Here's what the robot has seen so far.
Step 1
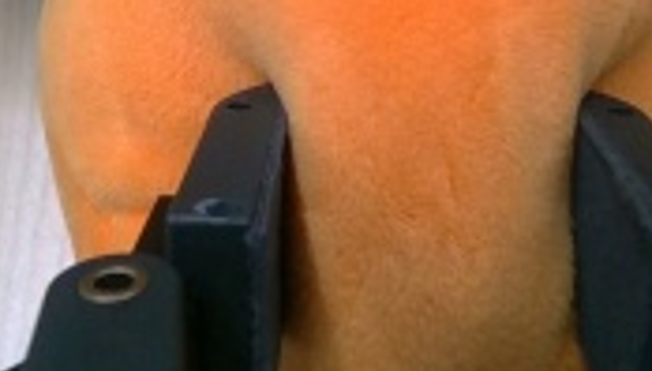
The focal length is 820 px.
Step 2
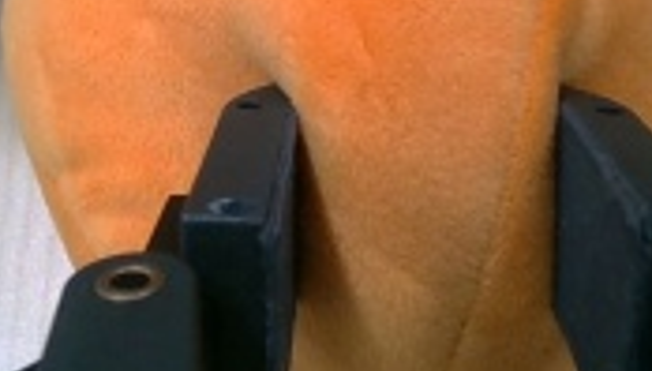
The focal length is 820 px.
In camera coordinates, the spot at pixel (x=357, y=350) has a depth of 9.3 centimetres.
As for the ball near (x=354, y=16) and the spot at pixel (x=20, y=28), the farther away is the spot at pixel (x=20, y=28).
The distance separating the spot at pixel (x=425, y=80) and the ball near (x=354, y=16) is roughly 1.0 centimetres.
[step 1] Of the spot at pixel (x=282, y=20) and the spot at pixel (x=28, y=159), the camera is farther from the spot at pixel (x=28, y=159).
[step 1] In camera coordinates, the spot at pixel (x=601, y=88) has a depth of 9.9 centimetres.
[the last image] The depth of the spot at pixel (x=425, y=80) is 8.5 centimetres.
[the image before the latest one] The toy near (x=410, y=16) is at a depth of 8.7 centimetres.
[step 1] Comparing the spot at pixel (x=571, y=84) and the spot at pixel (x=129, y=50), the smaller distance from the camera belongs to the spot at pixel (x=571, y=84).
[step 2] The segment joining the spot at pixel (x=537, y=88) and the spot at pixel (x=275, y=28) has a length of 2.9 centimetres.
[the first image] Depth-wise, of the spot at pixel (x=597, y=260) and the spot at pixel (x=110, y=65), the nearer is the spot at pixel (x=597, y=260).
